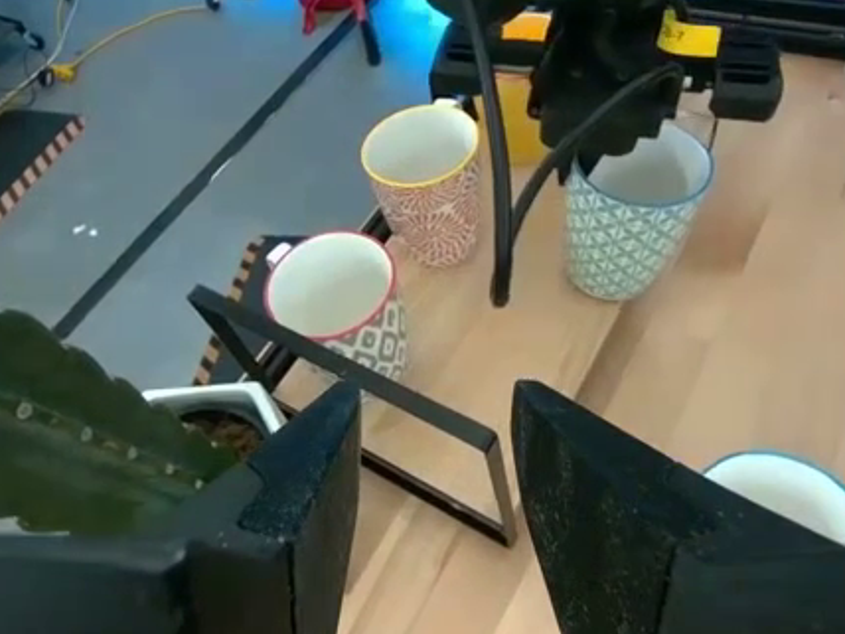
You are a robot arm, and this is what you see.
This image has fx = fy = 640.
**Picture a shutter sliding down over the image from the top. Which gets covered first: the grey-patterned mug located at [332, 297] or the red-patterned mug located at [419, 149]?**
the red-patterned mug

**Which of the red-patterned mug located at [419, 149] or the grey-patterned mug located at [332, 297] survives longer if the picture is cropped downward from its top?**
the grey-patterned mug

